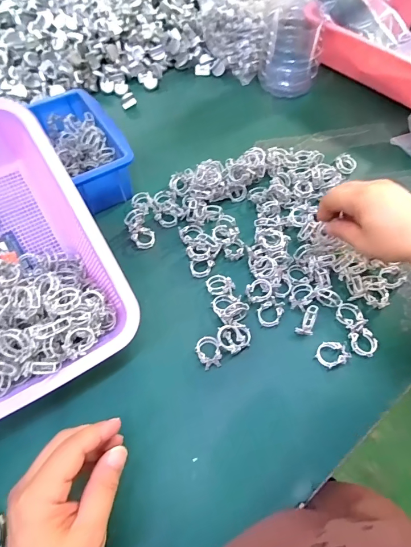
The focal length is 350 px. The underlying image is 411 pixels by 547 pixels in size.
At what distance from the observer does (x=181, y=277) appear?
1.359 ft

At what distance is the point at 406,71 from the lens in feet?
1.762

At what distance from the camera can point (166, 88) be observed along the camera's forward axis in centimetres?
61.8

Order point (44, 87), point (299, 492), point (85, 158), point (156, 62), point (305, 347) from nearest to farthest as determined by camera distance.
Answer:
1. point (299, 492)
2. point (305, 347)
3. point (85, 158)
4. point (44, 87)
5. point (156, 62)

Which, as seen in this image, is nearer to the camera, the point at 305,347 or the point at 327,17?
the point at 305,347

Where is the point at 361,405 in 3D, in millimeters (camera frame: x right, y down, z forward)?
(155, 131, 347)

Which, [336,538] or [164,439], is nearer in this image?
[336,538]

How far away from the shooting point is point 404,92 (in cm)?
56.5

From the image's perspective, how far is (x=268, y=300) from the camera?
1.282 ft

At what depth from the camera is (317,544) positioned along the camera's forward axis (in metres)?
0.231

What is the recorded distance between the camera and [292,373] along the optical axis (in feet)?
1.172

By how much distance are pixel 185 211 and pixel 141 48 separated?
14.59 inches

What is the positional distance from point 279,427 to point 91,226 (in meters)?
0.263

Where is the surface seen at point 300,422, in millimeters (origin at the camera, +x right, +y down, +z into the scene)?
(91, 143, 335)

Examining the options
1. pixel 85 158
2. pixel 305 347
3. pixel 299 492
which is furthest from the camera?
pixel 85 158

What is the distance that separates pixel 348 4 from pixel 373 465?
103.9 centimetres

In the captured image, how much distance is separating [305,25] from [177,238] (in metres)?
0.437

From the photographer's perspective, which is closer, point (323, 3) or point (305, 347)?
point (305, 347)

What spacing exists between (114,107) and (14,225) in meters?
0.315

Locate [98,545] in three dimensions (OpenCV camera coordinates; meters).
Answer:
(-0.071, 0.180, 0.232)

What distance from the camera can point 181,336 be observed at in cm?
37.6

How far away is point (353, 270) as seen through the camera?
1.286 ft

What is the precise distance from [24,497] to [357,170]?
534mm
